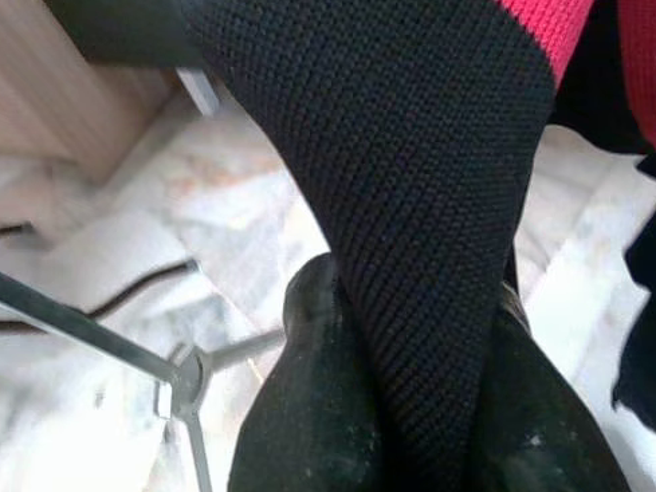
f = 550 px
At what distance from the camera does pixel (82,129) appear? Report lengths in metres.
1.131

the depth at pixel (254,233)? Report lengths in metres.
1.030

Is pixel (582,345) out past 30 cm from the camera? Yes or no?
yes

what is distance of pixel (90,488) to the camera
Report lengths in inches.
32.5

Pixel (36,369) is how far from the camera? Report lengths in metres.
0.973

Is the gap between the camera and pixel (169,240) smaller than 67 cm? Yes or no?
no

